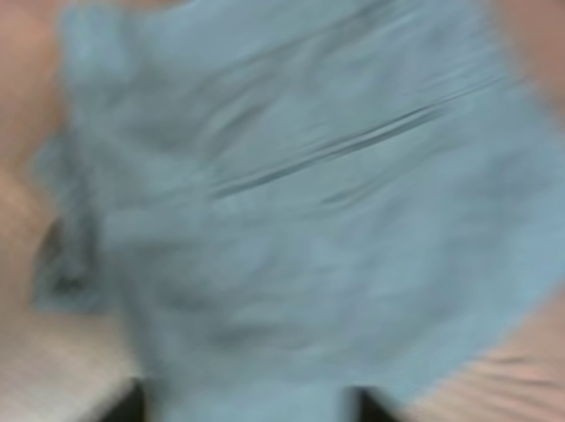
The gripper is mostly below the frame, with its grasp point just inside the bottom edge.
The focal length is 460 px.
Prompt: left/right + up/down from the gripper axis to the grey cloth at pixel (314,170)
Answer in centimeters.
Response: Right by 4.0 cm and down by 2.1 cm

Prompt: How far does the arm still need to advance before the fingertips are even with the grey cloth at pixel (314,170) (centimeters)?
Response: 22.5 cm

